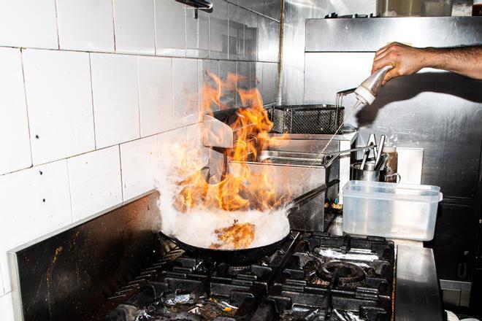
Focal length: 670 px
<question>which one closer to camera, the black frying pan at (245, 252) or the wire mesh basket at (306, 119)?
a. the wire mesh basket b. the black frying pan</question>
<answer>b</answer>
<question>Please, the length of the metal cup?
a. 0.09m b. 0.29m c. 0.05m d. 0.16m</question>
<answer>d</answer>
